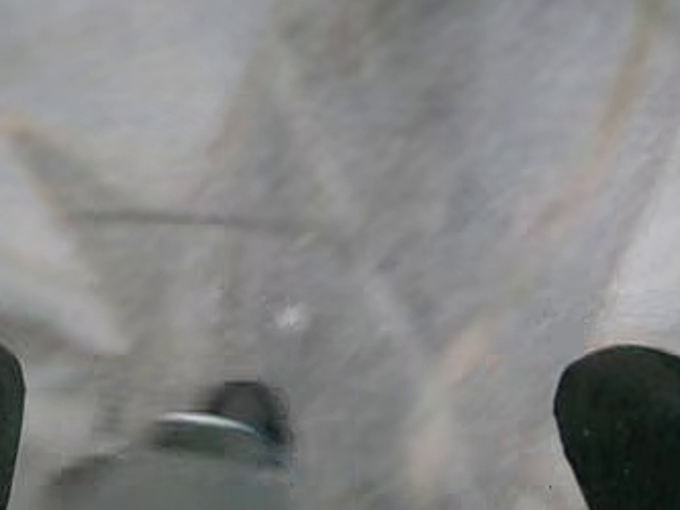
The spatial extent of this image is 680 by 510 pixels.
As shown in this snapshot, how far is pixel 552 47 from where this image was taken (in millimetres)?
663

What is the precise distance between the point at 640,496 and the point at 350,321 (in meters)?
0.541

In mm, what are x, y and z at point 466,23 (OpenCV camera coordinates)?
(93, -174, 659)

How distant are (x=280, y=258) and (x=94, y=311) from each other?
148mm

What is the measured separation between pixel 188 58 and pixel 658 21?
0.355 m

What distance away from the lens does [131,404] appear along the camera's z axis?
0.610 metres

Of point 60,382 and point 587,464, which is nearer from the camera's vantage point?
point 587,464

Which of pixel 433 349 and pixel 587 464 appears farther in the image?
pixel 433 349

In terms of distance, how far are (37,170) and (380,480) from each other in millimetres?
353

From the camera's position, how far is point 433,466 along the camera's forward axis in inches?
24.57

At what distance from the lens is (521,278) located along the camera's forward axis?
643 mm

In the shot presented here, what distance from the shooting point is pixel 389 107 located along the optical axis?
0.648 meters

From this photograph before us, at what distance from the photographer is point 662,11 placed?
0.673 meters

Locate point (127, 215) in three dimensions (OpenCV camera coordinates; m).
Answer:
(-0.162, -0.031, 0.623)

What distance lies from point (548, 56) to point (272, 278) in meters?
0.267

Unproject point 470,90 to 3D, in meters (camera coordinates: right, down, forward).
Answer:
(0.096, -0.123, 0.654)

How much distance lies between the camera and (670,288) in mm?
653

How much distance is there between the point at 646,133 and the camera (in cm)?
66.3

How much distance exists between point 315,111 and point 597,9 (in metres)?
0.225

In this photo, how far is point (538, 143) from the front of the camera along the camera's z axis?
0.655 m
